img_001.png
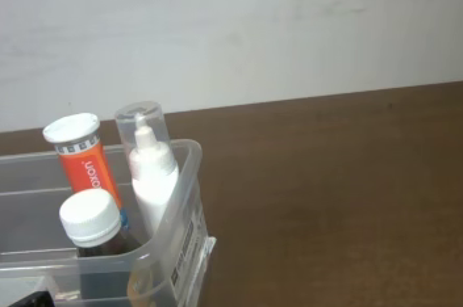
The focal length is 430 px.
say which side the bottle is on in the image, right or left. Left
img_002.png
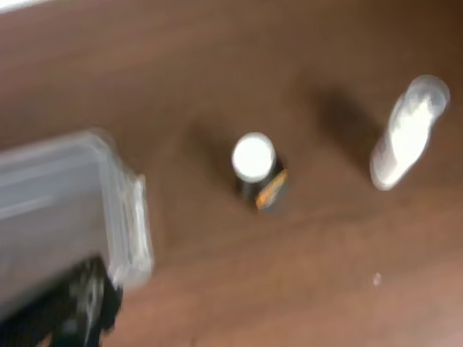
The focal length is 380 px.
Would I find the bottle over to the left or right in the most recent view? Right
